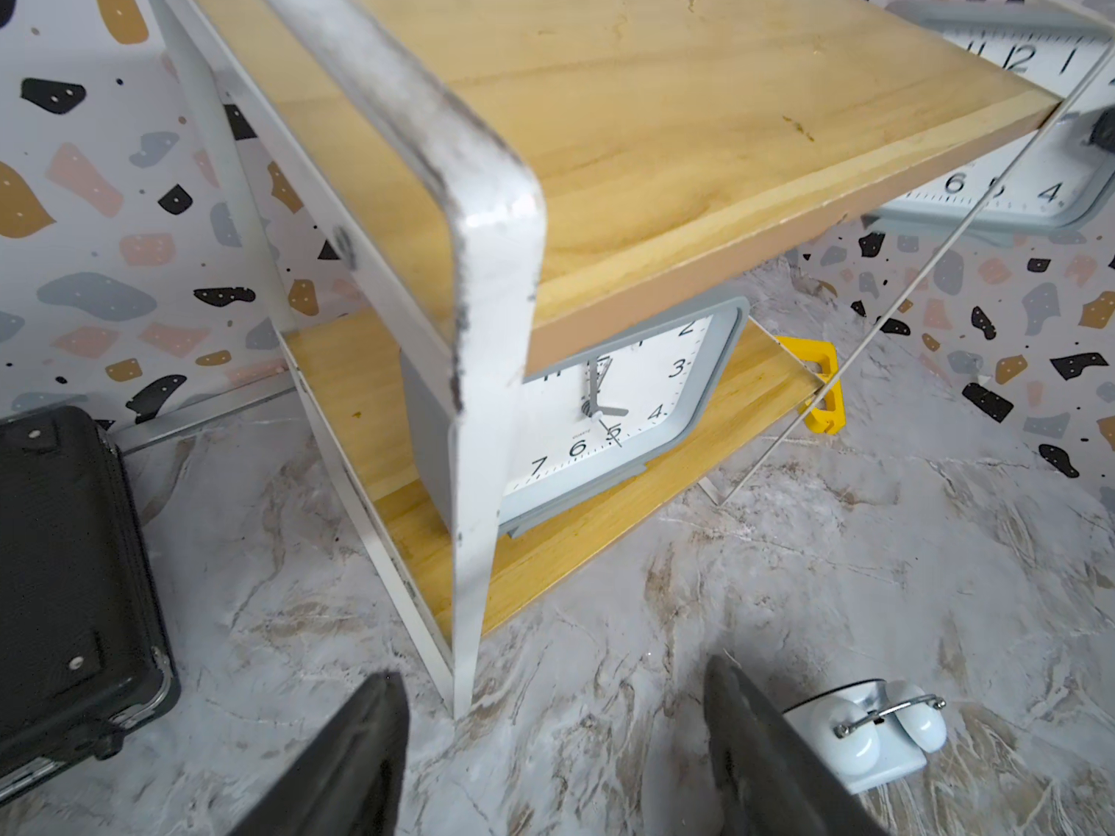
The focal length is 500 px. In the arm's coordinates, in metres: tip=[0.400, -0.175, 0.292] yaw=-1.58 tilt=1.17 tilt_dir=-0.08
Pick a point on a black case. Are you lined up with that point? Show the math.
Black case: pixel (15, 641)
Where the gripper would land if it went straight down: (485, 802)
Error right in the picture ≈ -0.260 m
Error up in the picture ≈ 0.060 m
Picture right, in the arm's axes = (cos(yaw), sin(yaw)) = (cos(-1.58), sin(-1.58)) = (-0.009, -1.000)
Picture up, in the arm's axes = (-sin(yaw), cos(yaw)) = (1.000, -0.009)
Move = error right · picture right + error up · picture up = -0.260 · (-0.009, -1.000) + 0.060 · (1.000, -0.009) = (0.062, 0.259) m
Goal = tip + move = (0.400, -0.175) + (0.062, 0.259) = (0.462, 0.084) m
Distance to move = √(0.062² + 0.259²) = 0.266 m
Lined up (within 0.02 m)? 0.266 ≥ 0.02, so no
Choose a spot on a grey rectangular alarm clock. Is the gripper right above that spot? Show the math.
Grey rectangular alarm clock: pixel (618, 402)
Where the gripper would land if it went straight down: (485, 802)
Error right in the picture ≈ 0.037 m
Error up in the picture ≈ 0.122 m
Picture right, in the arm's axes = (cos(yaw), sin(yaw)) = (cos(-1.58), sin(-1.58)) = (-0.009, -1.000)
Picture up, in the arm's axes = (-sin(yaw), cos(yaw)) = (1.000, -0.009)
Move = error right · picture right + error up · picture up = 0.037 · (-0.009, -1.000) + 0.122 · (1.000, -0.009) = (0.122, -0.038) m
Goal = tip + move = (0.400, -0.175) + (0.122, -0.038) = (0.522, -0.213) m
Distance to move = √(0.122² + (-0.038)²) = 0.128 m
Lined up (within 0.02 m)? 0.128 ≥ 0.02, so no
